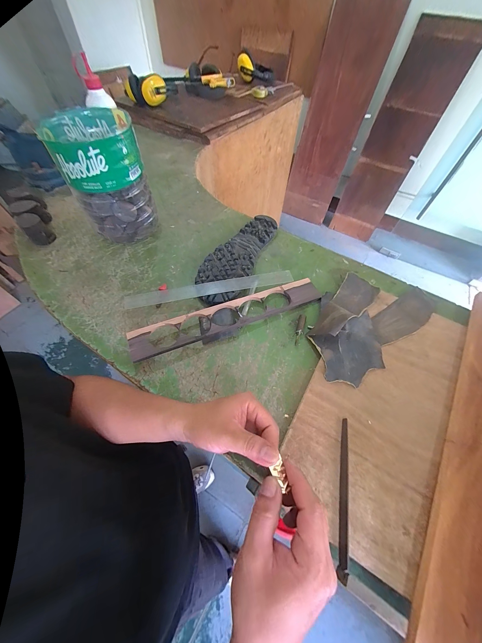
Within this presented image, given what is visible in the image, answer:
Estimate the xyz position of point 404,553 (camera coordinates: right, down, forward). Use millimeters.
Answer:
(174, 246, 244)

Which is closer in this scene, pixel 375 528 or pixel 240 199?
pixel 375 528

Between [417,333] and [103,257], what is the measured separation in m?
0.611

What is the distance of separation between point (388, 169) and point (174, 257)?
2.178 meters

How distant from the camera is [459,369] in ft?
1.178

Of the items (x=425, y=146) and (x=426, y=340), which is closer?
(x=426, y=340)

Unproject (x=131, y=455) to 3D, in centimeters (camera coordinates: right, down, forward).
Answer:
(-15.1, 18.5, 31.7)

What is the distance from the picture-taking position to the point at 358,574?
260 millimetres

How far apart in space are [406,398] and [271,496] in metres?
0.258

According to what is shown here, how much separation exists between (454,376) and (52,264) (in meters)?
0.742

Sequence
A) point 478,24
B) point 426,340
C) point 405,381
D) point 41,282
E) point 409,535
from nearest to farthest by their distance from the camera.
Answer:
point 409,535, point 405,381, point 426,340, point 41,282, point 478,24

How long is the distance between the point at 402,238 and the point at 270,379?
95.82 inches

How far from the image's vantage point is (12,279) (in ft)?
5.213

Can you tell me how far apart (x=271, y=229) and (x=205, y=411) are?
0.431 meters

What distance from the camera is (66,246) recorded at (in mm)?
490

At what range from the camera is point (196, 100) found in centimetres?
84.5

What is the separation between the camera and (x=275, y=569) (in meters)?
0.170

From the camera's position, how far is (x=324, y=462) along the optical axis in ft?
0.942

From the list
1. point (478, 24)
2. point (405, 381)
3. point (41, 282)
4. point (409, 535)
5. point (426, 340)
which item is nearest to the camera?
point (409, 535)

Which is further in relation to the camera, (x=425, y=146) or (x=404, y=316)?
(x=425, y=146)

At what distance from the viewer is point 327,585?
16.1 centimetres

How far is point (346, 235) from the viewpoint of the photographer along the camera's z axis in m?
2.208

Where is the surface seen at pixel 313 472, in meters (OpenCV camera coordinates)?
(0.088, 0.184, 0.281)
